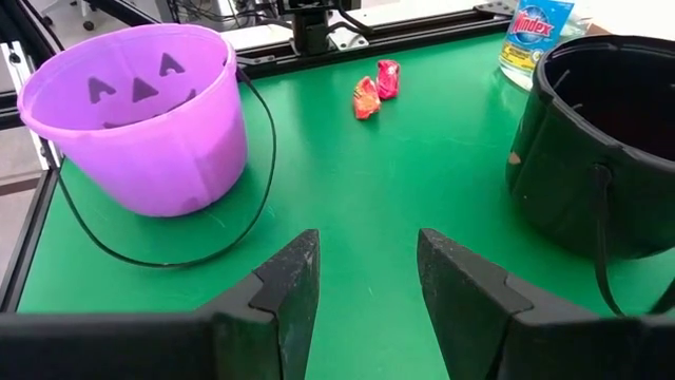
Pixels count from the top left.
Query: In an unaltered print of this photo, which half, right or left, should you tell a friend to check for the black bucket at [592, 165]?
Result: Right
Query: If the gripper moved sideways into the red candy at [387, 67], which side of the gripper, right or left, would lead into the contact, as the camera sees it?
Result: Right
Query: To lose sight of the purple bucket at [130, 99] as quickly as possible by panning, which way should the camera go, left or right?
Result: Right
